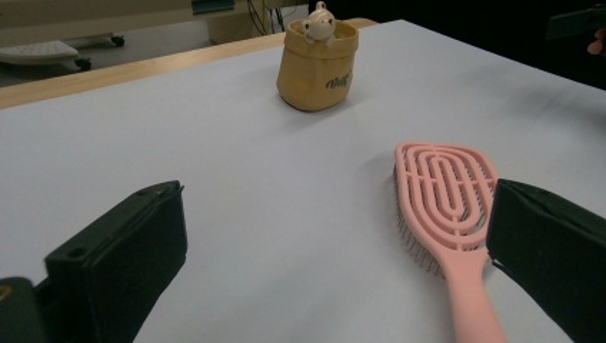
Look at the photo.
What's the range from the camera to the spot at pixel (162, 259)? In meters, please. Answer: Approx. 0.075 meters.
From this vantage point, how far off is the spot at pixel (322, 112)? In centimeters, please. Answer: Approx. 34.2 centimeters.
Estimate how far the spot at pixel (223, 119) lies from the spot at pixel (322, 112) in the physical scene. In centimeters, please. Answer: Approx. 10.6 centimeters.
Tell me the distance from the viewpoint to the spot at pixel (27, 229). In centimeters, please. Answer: Approx. 19.8 centimeters.
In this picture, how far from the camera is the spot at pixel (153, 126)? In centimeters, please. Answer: Approx. 29.4 centimeters.
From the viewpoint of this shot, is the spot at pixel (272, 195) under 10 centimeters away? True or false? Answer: False.
